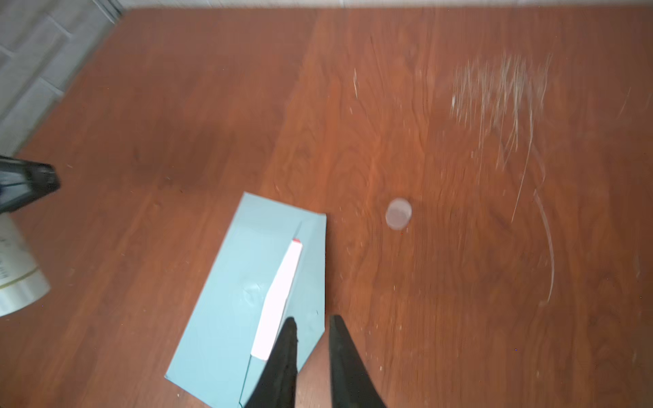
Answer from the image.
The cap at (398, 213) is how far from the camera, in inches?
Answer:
11.0
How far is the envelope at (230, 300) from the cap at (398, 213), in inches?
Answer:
8.9
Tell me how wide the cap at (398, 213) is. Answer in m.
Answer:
0.029
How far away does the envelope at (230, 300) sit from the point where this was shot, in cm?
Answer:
27.6
